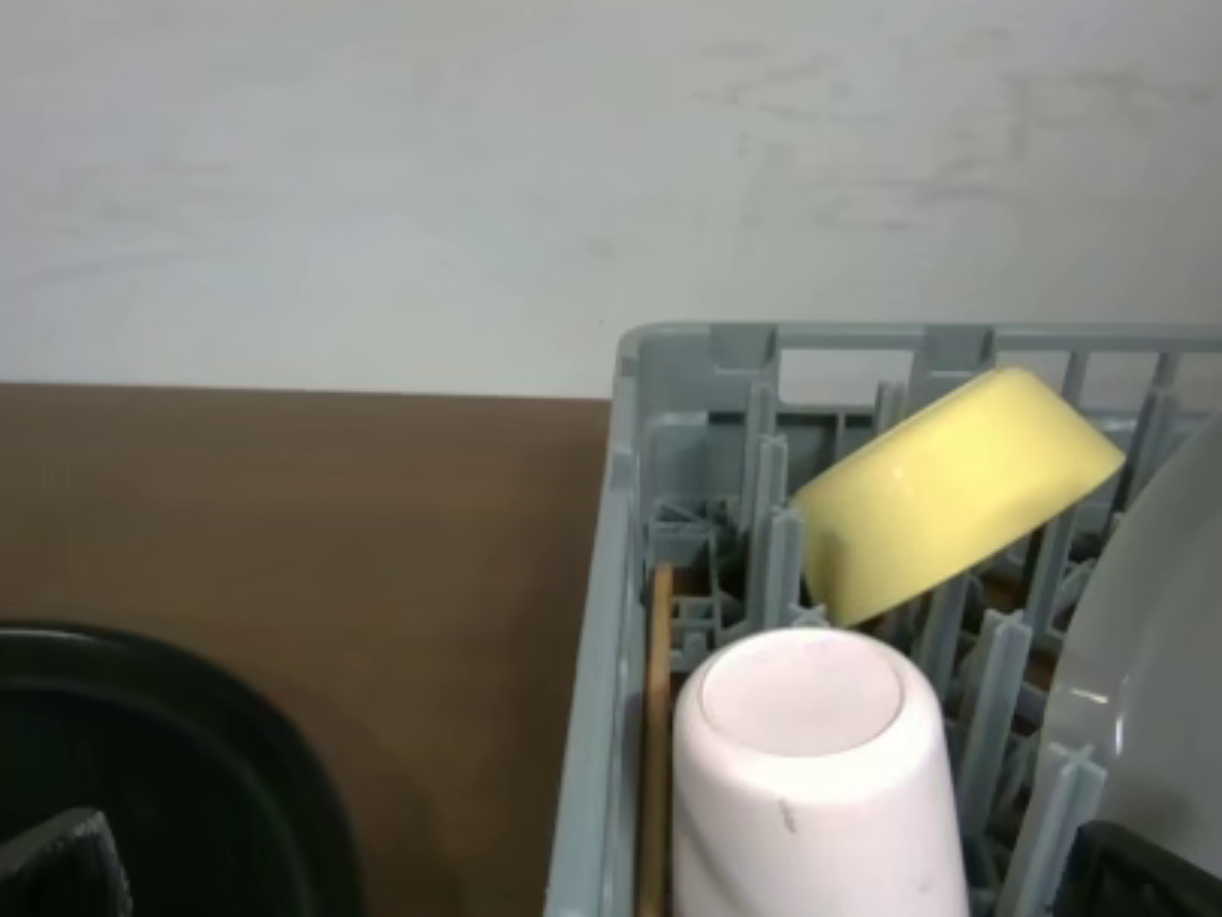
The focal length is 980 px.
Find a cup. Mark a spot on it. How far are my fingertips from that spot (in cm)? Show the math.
Where the fingertips would meet: at (583, 866), depth ≈ 9.5 cm
Cup: at (813, 831), depth ≈ 20.0 cm
Ahead = object depth - fingertip depth = 20.0 - 9.5 = 10.5 cm
Right of the fingertips ≈ 4.7 cm
Down from the fingertips ≈ 3.1 cm
Straight-line distance = √(ahead² + right² + down²) = √(10.5² + 4.7² + 3.1²) = 11.9 cm
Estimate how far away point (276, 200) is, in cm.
59.9
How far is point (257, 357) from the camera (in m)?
0.653
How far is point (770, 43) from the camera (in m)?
0.523
